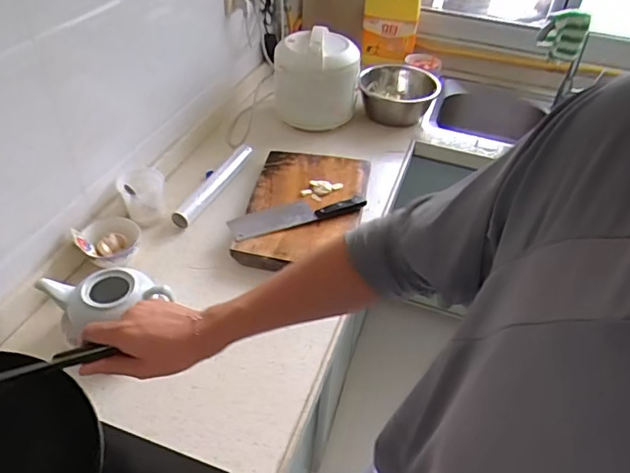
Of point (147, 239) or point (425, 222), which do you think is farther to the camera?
point (147, 239)

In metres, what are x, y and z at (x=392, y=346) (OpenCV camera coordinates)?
(0.233, 0.332, 1.512)

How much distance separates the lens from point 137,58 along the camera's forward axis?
1323mm

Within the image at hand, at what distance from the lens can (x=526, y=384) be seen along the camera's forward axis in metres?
0.25

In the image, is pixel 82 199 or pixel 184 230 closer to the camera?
pixel 82 199

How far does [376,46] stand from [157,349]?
58.81 inches

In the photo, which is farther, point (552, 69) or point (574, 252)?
point (552, 69)

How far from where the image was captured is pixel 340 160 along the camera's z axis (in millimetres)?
1283

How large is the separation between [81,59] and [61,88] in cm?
10.5

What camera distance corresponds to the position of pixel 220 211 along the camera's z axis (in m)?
1.16

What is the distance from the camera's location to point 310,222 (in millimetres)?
1071

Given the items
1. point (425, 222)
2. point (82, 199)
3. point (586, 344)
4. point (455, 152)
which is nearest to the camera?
point (586, 344)

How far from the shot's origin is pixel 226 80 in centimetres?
150.8

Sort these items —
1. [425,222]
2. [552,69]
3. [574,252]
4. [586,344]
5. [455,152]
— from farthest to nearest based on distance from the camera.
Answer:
[552,69] > [455,152] > [425,222] > [574,252] > [586,344]

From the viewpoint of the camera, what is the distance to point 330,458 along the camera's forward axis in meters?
1.43

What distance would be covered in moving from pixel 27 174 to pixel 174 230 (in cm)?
30.2

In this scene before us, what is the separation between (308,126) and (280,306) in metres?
1.01

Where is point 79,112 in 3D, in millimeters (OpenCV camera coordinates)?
(-636, -334, 1352)

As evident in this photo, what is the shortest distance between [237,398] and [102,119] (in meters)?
0.96

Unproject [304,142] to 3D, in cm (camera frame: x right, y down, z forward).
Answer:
(-2.9, -25.8, 137.0)

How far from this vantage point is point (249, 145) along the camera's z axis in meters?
1.32

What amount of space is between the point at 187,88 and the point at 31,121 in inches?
25.25

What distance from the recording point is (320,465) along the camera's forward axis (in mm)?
1410
